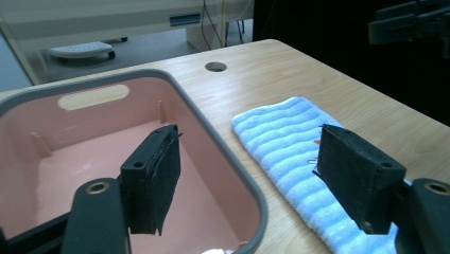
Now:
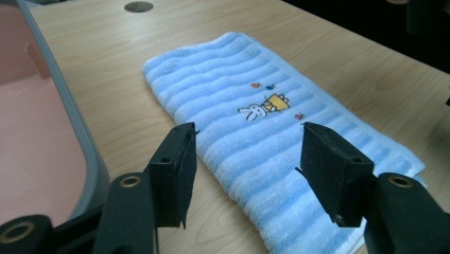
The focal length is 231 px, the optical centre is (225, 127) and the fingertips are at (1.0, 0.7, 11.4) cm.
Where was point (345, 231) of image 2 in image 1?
out of view
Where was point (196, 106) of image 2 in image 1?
[278, 155]
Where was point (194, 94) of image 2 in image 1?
[275, 146]
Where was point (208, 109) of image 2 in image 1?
[287, 159]
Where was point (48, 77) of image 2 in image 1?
[166, 122]
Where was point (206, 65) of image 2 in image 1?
[278, 122]
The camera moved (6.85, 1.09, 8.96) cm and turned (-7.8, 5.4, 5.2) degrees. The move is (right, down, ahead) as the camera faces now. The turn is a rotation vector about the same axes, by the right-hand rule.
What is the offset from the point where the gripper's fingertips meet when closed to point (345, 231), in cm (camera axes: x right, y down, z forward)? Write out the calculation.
In image 1: out of view, so can't triangulate
Estimated depth ≈ 15.9 cm
Right of the camera ≈ 8.4 cm
Down from the camera ≈ 7.3 cm
Offset = (right, down, depth) − fingertips = (8.4, 7.3, 15.9) − (1.0, 0.7, 11.4) = (7.4, 6.6, 4.5) cm
Between the fingers? no
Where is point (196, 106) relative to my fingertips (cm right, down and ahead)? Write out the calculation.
In image 1: (278, 155)
Lens distortion: small
With the camera's turn undone = (278, 155) rotated by (7.8, -5.4, -5.2) degrees = (256, 119)
Shift in x = 256 − 196 = 60 px
Pixels from centre = 256 − 225 = 31 px
Depth = (focal length × move right − pixels from centre × move ahead) ÷ shift = (231 × 6.85 − 31 × 8.96) ÷ 60 = (1582.35 − 277.76) ÷ 60 = 1304.59 ÷ 60 = 21.7 cm
Right of the camera = (x − centre x) × depth ÷ focal length = (196 − 225) × 21.7 ÷ 231 = -2.7 cm
Down from the camera = (y − centre y) × depth ÷ focal length = (106 − 127) × 21.7 ÷ 231 = -2.0 cm
Offset = (right, down, depth) − fingertips = (-2.7, -2.0, 21.7) − (1.0, 0.7, 11.4) = (-3.7, -2.7, 10.3) cm
Between the fingers? no
